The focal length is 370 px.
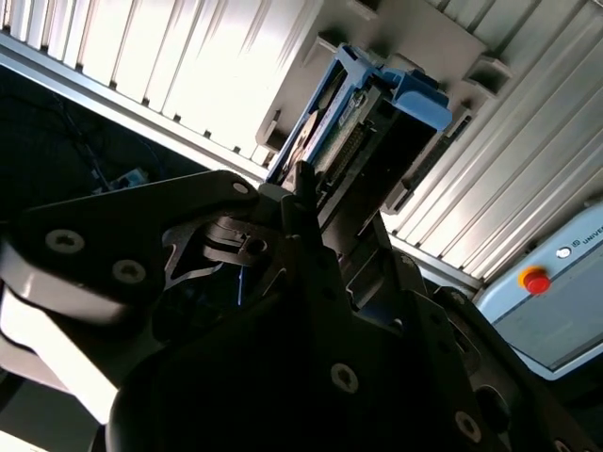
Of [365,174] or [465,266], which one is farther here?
[465,266]

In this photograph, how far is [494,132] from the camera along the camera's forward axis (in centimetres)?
44.1

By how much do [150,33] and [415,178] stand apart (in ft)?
1.122

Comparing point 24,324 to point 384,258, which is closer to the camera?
point 24,324

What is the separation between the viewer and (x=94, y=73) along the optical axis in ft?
1.390

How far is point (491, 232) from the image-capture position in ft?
1.670

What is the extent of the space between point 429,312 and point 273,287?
0.134 ft

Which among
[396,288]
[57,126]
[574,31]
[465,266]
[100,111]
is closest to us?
[396,288]

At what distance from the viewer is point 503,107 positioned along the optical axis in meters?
0.427

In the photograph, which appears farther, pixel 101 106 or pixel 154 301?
pixel 101 106

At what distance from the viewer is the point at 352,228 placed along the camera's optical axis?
0.449 feet

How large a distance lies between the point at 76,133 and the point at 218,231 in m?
1.491

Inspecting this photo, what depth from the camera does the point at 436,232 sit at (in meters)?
0.513

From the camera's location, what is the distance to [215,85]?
42.7 cm

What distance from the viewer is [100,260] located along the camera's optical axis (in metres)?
0.070

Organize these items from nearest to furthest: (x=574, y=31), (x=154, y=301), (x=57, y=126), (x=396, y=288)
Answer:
1. (x=154, y=301)
2. (x=396, y=288)
3. (x=574, y=31)
4. (x=57, y=126)

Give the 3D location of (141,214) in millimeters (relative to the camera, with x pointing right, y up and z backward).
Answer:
(-37, 2, -86)

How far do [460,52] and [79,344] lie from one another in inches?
17.29

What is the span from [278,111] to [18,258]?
0.392m

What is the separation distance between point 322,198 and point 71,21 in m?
0.423

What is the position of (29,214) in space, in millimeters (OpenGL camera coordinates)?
(-53, 2, -72)

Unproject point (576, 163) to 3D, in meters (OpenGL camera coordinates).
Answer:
(0.341, 0.075, -0.456)

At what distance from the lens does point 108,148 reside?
135.9cm
